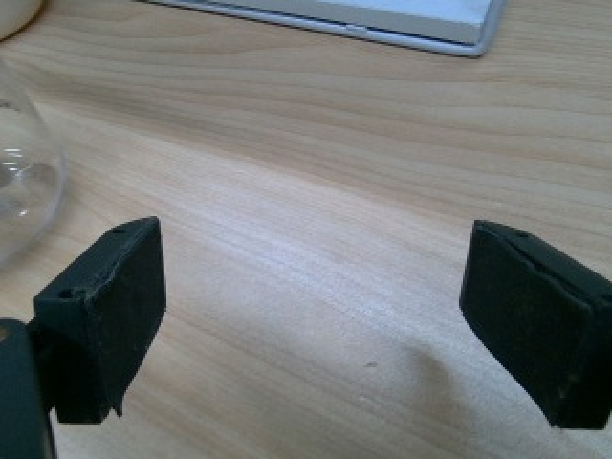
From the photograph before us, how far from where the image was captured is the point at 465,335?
12.2cm

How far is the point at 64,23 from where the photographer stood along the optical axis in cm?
23.2

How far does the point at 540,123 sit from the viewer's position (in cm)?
16.9

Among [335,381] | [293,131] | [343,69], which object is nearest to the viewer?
[335,381]

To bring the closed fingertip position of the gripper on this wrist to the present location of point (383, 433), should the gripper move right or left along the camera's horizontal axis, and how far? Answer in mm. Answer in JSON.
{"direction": "right", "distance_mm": 19}

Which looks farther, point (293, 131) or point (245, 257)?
point (293, 131)

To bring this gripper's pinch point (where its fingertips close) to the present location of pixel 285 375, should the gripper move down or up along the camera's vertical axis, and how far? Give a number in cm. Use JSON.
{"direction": "down", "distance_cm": 3.5}

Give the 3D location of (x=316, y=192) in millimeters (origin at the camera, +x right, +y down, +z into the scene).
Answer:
(4, -14, 154)

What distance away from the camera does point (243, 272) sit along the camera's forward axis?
137 mm

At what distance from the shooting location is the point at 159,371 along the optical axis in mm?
119

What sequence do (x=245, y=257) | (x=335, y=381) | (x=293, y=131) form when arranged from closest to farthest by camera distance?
(x=335, y=381) < (x=245, y=257) < (x=293, y=131)

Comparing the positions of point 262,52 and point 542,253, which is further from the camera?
point 262,52

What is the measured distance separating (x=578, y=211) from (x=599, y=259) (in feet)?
0.061

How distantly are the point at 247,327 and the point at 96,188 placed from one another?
0.088 meters

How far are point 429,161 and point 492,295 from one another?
0.082m

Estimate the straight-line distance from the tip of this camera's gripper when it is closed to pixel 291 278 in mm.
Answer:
25

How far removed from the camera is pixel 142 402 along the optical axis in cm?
11.4

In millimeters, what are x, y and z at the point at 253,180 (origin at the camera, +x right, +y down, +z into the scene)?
(-20, -19, 159)

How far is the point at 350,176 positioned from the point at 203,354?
8.2cm

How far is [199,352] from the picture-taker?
122mm

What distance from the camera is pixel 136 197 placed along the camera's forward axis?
15.6cm

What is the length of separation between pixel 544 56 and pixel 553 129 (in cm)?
4.7

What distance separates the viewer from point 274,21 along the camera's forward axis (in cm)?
21.5

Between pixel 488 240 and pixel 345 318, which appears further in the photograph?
pixel 345 318

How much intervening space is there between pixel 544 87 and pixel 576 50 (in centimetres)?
3.2

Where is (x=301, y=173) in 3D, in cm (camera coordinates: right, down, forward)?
(-0.2, -2.2, 16.0)

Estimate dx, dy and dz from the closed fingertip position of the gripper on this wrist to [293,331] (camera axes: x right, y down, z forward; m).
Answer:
(-0.005, 0.024, 0.012)
